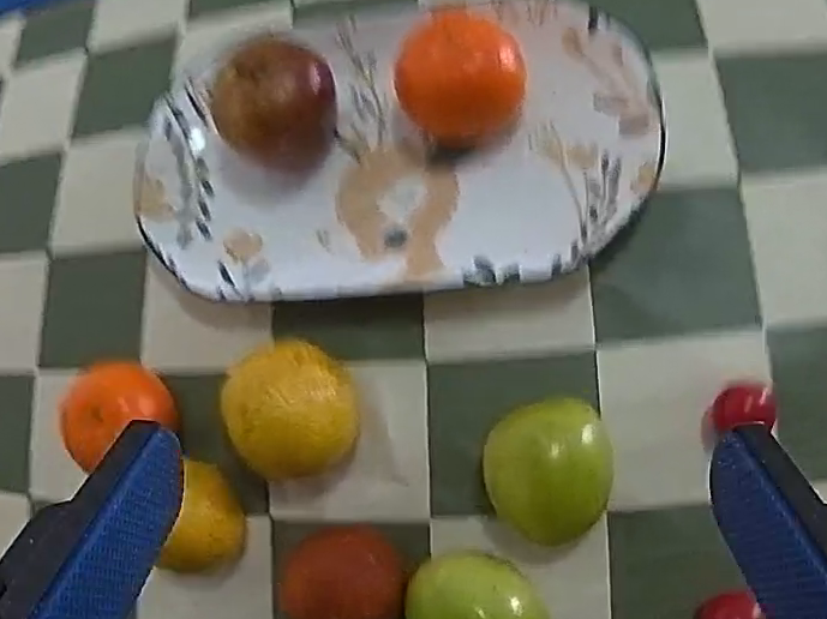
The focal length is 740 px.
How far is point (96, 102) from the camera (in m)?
0.445
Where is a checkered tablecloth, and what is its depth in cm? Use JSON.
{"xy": [810, 182], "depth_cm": 33.4}
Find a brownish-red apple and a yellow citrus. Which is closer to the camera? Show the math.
Brownish-red apple: pixel (276, 104), depth ≈ 33.9 cm
Yellow citrus: pixel (291, 407), depth ≈ 29.0 cm
Comparison: 29.0 < 33.9
Closer to the camera: yellow citrus
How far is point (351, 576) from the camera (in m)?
0.270
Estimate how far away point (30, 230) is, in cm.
42.1
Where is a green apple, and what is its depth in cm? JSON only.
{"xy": [477, 617], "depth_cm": 25.6}
